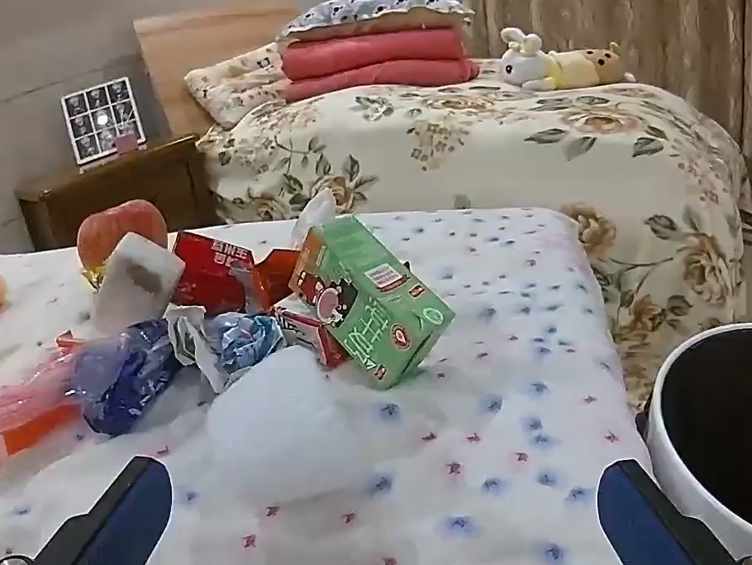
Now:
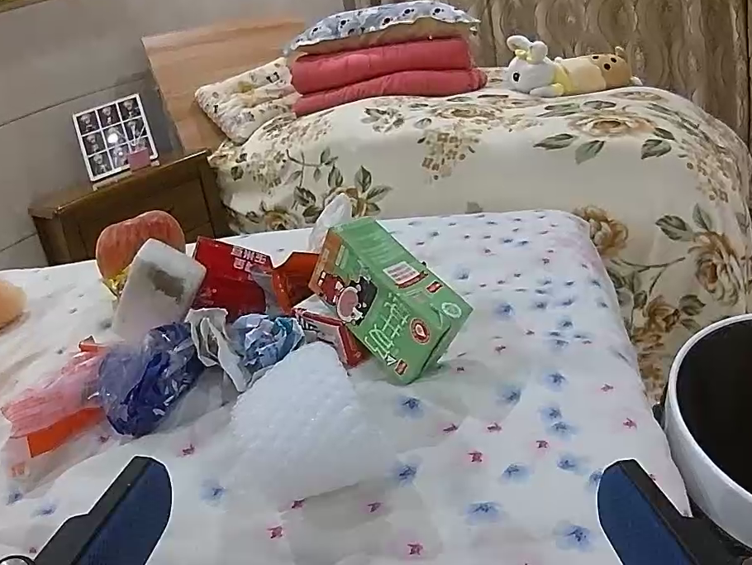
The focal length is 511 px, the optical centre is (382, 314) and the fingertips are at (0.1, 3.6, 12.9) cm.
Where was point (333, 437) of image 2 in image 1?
[309, 443]
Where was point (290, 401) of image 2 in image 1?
[267, 405]
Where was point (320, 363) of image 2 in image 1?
[297, 366]
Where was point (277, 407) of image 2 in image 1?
[253, 410]
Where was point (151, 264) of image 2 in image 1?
[129, 259]
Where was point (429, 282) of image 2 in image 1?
[411, 286]
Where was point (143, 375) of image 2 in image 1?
[119, 373]
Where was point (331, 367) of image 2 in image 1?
[309, 371]
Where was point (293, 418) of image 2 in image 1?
[269, 422]
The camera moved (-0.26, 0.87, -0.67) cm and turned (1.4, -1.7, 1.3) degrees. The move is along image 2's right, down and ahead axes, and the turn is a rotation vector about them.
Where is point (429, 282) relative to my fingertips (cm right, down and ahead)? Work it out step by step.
Same point in image 1: (411, 286)
Lens distortion: small
Corrected for the turn = (411, 286) rotated by (-1.4, 1.7, -1.3) degrees = (426, 298)
Parallax in y = 298 - 282 = 16 px
Pixels from centre = 298 - 314 = -16 px
Depth = (focal length * move down - pixels from centre * move ahead) / parallax = (511 * 0.87 - (-16) * (-0.67)) / 16 = (444.57 - 10.72) / 16 = 433.85 / 16 = 27.1 cm
Right of the camera = (x - centre x) * depth / focal length = (429 - 382) * 27.1 / 511 = 2.5 cm
Down from the camera = (y - centre y) * depth / focal length = (282 - 314) * 27.1 / 511 = -1.7 cm
Offset = (right, down, depth) - fingertips = (2.5, -1.7, 27.1) - (0.1, 3.6, 12.9) = (2.4, -5.3, 14.2) cm
Would the fingertips close on that exact spot? no
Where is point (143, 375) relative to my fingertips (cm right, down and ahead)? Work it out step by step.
Same point in image 1: (119, 373)
Lens distortion: too large to triangulate
Depth ≈ 26.3 cm
Right of the camera ≈ -13.5 cm
Down from the camera ≈ 3.4 cm
Offset = (right, down, depth) - fingertips = (-13.5, 3.4, 26.3) - (0.1, 3.6, 12.9) = (-13.6, -0.2, 13.4) cm
Would the fingertips close on that exact spot? no
